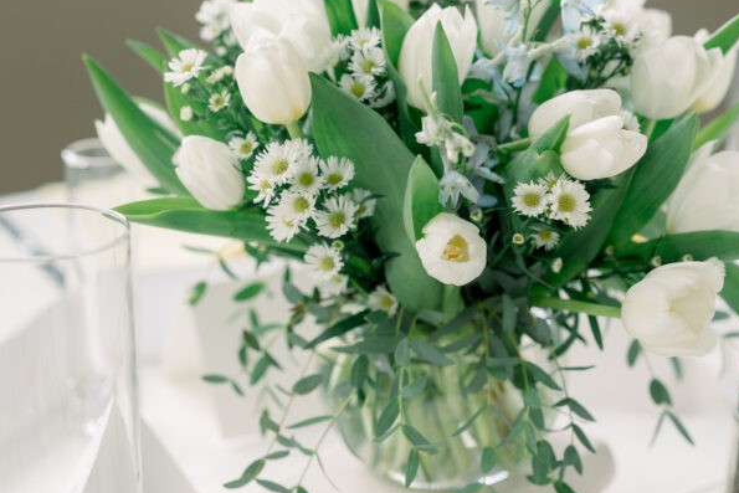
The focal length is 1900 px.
For the clear glass vase at (426, 420), the width is 10.6 centimetres.
The range from the camera to the white tulip at (591, 132) is 91.3 centimetres.
The actual distance between the floral centerpiece arrangement at (453, 198) and the green tulip leaf at (375, 176) is close to 6.0 centimetres.
The width of the white tulip at (591, 132) is 4.5 centimetres.
The green tulip leaf at (375, 176) has a depth from the camera of 97.4 centimetres.
